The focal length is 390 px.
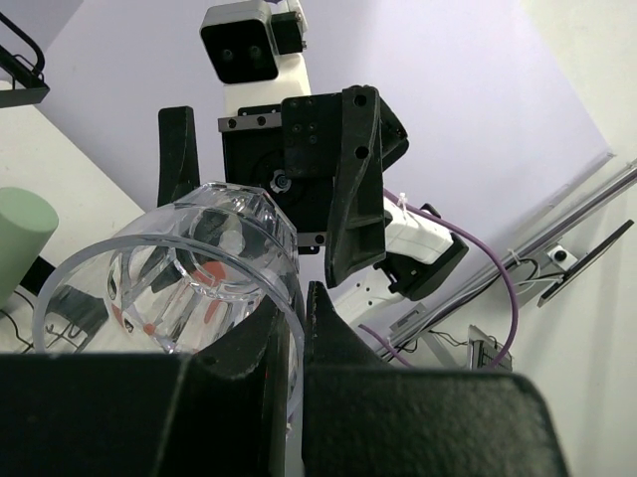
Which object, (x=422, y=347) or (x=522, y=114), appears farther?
(x=422, y=347)

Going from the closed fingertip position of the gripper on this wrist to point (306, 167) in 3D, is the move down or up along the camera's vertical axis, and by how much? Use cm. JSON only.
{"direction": "up", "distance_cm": 6.4}

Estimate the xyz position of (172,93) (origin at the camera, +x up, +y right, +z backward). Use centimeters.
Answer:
(31.8, -31.1, -83.5)

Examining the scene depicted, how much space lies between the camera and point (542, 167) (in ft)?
2.920

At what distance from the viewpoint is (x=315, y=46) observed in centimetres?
81.5

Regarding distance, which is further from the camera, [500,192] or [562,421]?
[562,421]

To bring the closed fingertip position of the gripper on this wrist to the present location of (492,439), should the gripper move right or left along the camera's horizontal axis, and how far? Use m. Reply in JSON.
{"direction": "right", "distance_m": 0.019}

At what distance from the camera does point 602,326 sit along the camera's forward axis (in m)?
1.060

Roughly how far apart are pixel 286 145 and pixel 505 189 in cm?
80.6

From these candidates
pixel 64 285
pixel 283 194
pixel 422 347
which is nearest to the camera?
pixel 64 285

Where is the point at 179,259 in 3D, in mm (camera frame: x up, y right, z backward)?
(-8, -55, -155)

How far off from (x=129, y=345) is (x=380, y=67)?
82.5 cm

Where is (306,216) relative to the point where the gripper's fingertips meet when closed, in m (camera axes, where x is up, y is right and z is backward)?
(0.034, -0.001, -0.114)

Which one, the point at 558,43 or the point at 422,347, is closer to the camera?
the point at 558,43

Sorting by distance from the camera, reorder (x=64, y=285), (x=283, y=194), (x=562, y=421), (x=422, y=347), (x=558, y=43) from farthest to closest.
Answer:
(x=562, y=421)
(x=422, y=347)
(x=558, y=43)
(x=283, y=194)
(x=64, y=285)

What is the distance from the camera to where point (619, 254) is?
998 millimetres

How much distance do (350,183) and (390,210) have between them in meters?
0.245

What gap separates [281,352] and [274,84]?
21.7 cm

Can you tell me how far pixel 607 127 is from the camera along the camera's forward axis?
0.867 meters

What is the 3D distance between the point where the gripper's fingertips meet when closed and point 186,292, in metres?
0.048

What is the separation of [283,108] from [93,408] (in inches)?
9.09

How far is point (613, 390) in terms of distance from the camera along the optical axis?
1.117 m

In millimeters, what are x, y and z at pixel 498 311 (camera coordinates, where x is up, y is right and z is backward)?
(-180, 462, -988)

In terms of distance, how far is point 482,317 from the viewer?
989 millimetres

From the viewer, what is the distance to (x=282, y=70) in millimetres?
253

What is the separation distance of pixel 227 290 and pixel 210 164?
766 mm

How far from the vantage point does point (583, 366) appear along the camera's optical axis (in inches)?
43.18
